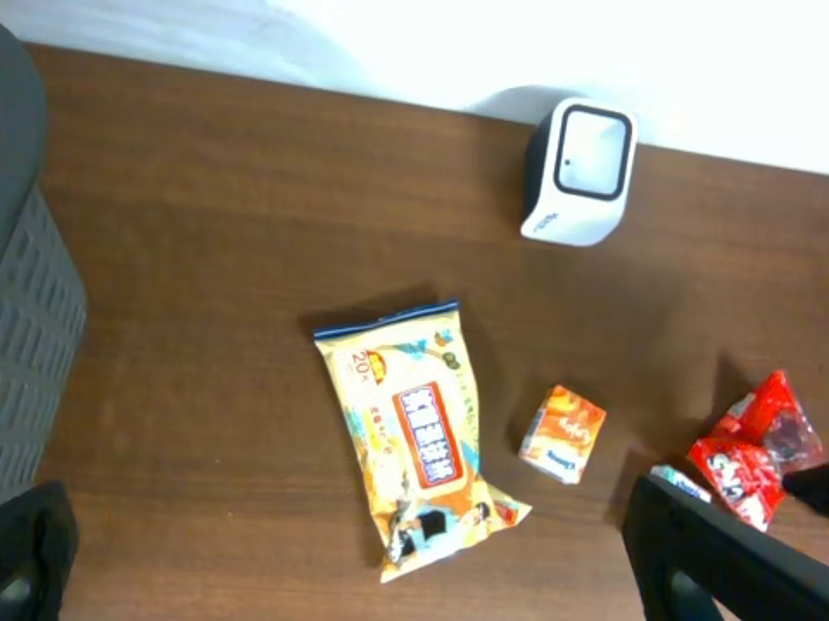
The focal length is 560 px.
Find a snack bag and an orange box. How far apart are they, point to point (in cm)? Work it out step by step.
Snack bag: pixel (396, 359), depth ≈ 49.8 cm
Orange box: pixel (562, 437), depth ≈ 51.6 cm
Offset across the image ≈ 17.1 cm
Depth offset = 51.6 - 49.8 = 1.8 cm
Distance = √(offset across the image² + depth offset²) = √(17.1² + 1.8²) = 17.2 cm
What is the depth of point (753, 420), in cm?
55.7
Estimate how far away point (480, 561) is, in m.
0.498
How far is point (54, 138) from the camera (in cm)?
53.4
